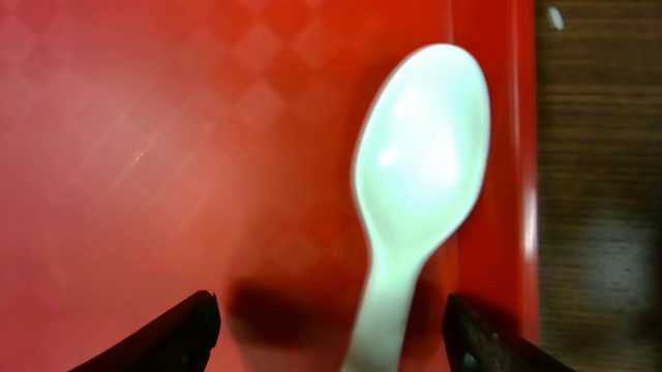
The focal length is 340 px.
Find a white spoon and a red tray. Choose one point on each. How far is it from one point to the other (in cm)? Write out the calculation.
White spoon: at (419, 186), depth ≈ 9.0 cm
Red tray: at (155, 124), depth ≈ 10.4 cm
Gap across the image ≈ 8.1 cm
Depth gap = 10.4 − 9.0 = 1.4 cm
Straight-line distance = √(gap across the image² + depth gap²) = √(8.1² + 1.4²) = 8.2 cm
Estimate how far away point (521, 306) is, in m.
0.082
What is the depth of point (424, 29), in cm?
9.7
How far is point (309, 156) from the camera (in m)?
0.101
